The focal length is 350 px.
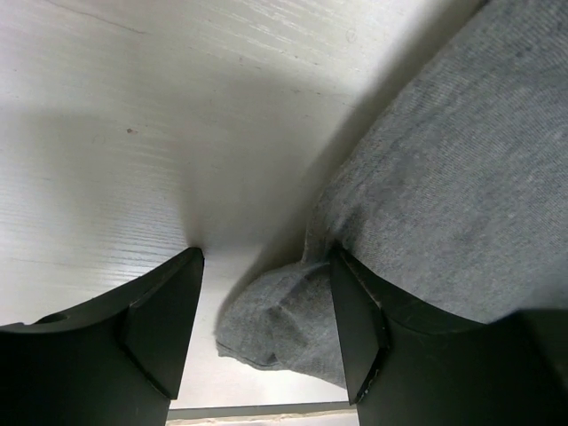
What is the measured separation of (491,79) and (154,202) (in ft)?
0.36

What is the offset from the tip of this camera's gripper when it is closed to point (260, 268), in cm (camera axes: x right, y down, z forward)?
(-0.2, 0.7, 0.8)

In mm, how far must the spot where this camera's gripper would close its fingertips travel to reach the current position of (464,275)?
96

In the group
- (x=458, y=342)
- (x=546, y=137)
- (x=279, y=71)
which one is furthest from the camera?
(x=546, y=137)

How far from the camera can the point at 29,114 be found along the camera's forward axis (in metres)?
0.09

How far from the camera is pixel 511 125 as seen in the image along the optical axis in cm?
11.0

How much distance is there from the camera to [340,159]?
0.12 metres

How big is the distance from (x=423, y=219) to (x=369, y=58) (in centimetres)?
6.9

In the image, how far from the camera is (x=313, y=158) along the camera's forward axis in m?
0.12

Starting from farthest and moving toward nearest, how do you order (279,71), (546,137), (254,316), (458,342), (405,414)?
(254,316) → (546,137) → (279,71) → (405,414) → (458,342)

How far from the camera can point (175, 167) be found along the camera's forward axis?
11.0 cm

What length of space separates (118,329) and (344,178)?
8.0cm

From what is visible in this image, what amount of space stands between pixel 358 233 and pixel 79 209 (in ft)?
0.33

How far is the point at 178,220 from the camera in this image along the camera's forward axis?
0.13 m

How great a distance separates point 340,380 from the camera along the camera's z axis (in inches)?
8.66

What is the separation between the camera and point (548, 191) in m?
0.13

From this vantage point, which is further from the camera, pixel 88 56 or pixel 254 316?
pixel 254 316

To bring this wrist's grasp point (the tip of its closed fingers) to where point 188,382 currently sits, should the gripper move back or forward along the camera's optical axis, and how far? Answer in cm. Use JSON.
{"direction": "forward", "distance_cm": 11.4}

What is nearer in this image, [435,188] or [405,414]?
[405,414]

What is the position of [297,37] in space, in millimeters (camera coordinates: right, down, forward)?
(5, -44, 86)

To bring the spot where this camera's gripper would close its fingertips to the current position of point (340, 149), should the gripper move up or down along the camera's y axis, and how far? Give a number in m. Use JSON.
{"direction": "up", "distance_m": 0.039}

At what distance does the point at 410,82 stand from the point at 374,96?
0.01 metres

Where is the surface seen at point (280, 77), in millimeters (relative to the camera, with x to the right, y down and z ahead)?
(1, -37, 93)

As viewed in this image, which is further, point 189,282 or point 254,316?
point 254,316

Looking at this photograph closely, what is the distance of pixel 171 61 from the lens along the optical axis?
0.09m

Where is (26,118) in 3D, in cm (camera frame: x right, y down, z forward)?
(-6.7, -2.6, 9.1)

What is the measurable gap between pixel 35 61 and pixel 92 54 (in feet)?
0.04
